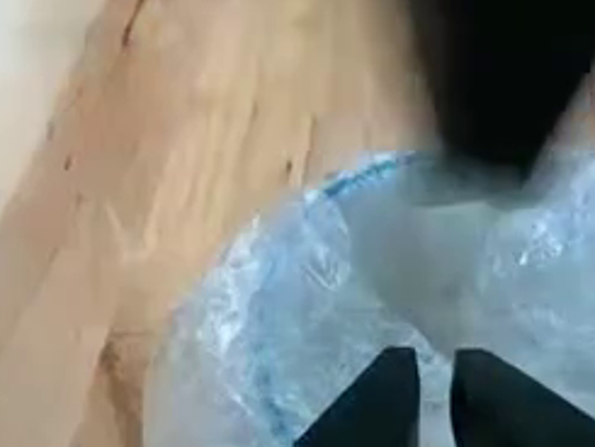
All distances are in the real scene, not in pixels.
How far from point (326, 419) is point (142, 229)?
212mm

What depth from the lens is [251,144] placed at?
32.2 centimetres

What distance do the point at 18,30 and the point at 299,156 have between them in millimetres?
143

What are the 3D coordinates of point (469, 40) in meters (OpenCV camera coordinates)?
(0.020, -0.021, 0.091)

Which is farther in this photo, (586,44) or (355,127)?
(355,127)

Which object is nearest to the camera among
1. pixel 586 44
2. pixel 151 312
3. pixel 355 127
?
pixel 586 44

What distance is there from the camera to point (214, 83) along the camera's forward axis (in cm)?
34.9

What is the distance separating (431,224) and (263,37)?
0.252 m

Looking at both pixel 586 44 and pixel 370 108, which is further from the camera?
pixel 370 108

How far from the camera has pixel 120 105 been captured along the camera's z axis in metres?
0.331

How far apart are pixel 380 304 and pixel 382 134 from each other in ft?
0.658

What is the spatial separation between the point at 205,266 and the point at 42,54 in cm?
13.9

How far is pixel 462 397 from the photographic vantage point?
95 millimetres

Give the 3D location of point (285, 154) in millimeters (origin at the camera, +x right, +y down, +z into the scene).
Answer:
(-4, -28, 321)

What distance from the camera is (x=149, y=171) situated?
0.306 m

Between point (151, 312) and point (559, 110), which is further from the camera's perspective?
point (151, 312)

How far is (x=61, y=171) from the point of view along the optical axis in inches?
11.85

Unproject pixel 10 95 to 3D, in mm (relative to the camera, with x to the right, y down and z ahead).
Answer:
(-115, -51, 329)

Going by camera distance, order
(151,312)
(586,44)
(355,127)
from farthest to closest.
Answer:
(355,127)
(151,312)
(586,44)

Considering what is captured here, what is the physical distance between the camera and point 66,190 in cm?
29.4

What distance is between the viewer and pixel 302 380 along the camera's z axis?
13.4 centimetres

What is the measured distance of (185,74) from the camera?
35.1 centimetres

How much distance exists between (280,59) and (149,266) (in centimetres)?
13.7
